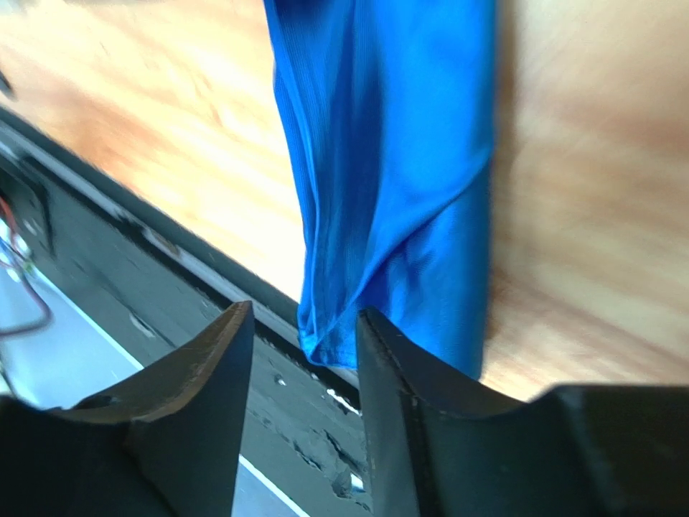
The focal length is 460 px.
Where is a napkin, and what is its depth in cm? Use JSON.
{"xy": [390, 161], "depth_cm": 16.0}
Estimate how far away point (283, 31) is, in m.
0.162
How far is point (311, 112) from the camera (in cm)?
16.5
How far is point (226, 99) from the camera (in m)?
0.205
